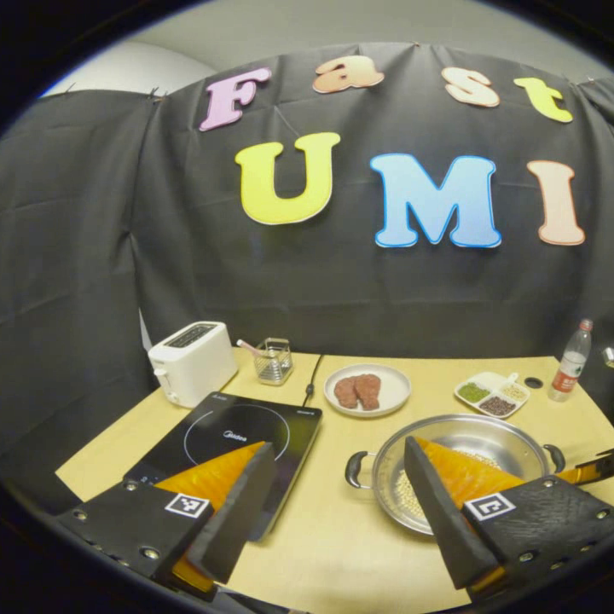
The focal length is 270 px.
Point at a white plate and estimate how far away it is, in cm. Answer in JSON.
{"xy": [394, 395], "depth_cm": 64.2}
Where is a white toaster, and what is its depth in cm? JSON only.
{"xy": [193, 361], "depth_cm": 60.3}
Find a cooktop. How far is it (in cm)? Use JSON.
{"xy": [230, 420], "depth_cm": 50.8}
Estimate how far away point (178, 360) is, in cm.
55.6
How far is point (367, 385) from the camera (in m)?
0.656
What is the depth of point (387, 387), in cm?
67.3
